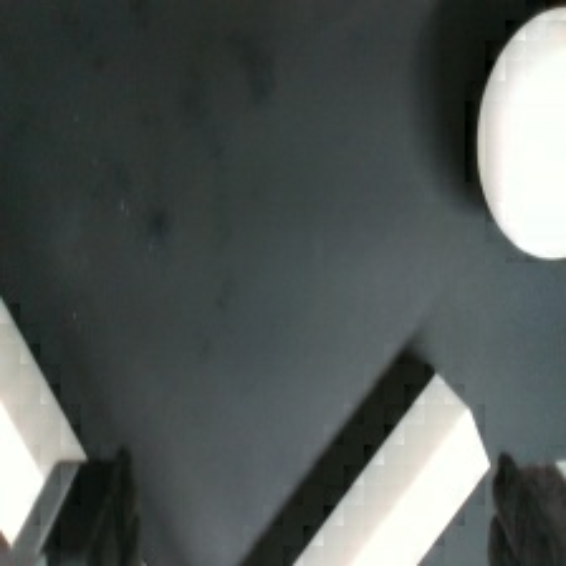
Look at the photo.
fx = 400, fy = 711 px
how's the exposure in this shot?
The bright objects are blown out to plain white, while the background is dark and low in detail.
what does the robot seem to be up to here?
It looks like it's moving over a dark surface to handle the objects on it, but the exact task isn't clear.
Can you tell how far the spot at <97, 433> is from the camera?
191mm
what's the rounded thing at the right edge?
It's a smooth white oval or round object, cut off by the frame, and I can't tell exactly what it is.
